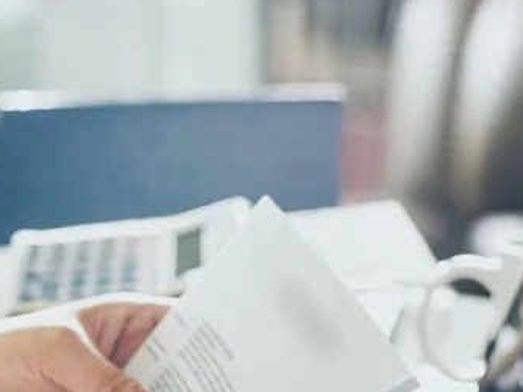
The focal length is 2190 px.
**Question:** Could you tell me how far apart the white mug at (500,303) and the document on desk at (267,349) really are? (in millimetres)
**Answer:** about 282 millimetres

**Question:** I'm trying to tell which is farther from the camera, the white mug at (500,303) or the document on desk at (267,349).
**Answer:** the white mug

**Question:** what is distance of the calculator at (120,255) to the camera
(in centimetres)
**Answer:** about 122.7 centimetres

